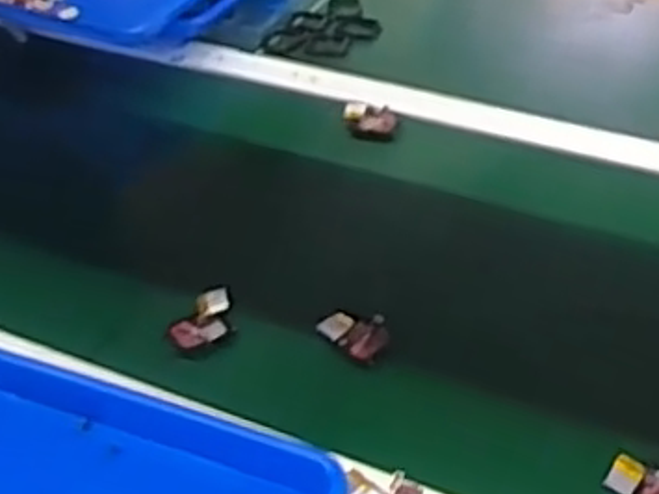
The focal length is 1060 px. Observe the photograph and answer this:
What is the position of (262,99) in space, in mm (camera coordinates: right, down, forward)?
(-78, -175, 1277)

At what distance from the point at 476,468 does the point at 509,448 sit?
0.083ft

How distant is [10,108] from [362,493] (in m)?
0.731

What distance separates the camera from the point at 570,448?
66.0 cm

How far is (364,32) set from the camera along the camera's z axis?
3.659 ft

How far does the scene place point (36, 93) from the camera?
120.4 centimetres

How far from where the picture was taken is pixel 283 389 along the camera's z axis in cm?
73.8

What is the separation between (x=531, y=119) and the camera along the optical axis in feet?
3.425

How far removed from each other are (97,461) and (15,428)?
0.066 meters

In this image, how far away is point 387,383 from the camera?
2.383ft

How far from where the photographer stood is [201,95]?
126.7 cm

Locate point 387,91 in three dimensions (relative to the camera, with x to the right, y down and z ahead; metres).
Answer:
(0.057, -0.151, 1.038)

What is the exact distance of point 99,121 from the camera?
1241 mm

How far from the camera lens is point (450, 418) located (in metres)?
0.693

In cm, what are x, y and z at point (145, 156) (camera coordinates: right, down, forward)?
(-21.6, -10.6, 127.5)
